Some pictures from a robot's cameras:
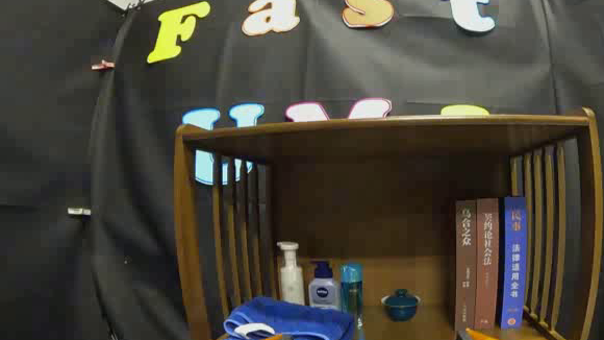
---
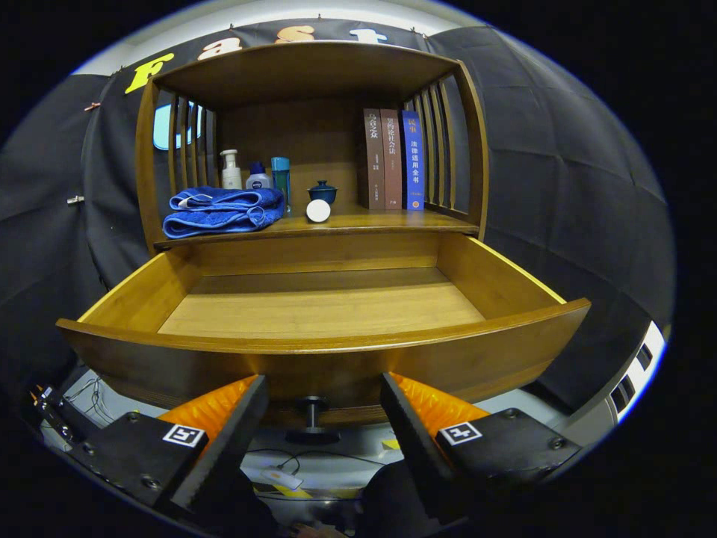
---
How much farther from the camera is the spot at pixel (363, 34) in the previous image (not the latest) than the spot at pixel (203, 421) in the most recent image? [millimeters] 1345 millimeters.
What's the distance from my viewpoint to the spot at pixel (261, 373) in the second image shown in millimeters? Around 110 millimeters.
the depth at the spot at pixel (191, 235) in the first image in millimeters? Around 490 millimeters.
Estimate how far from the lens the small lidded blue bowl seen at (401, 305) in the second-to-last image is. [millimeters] Around 585 millimeters.
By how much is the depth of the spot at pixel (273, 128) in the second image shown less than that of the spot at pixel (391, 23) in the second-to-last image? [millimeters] 961 millimeters.
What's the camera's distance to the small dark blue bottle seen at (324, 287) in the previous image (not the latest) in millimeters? Around 636 millimeters.
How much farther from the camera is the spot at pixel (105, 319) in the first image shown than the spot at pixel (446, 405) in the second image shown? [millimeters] 1201 millimeters.
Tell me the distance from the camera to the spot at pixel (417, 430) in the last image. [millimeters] Around 72 millimeters.
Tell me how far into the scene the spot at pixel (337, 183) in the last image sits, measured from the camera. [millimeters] Around 497 millimeters.
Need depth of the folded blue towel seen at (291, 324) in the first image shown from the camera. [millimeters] Around 489 millimeters.
